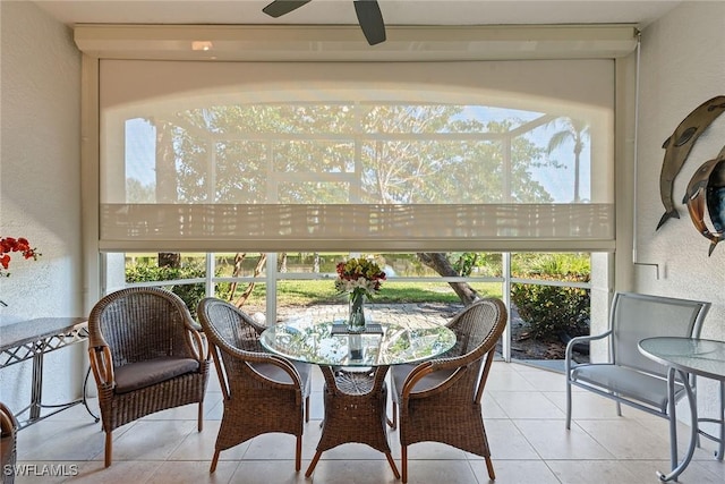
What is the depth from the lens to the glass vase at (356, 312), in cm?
225.6
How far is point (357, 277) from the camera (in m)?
2.195
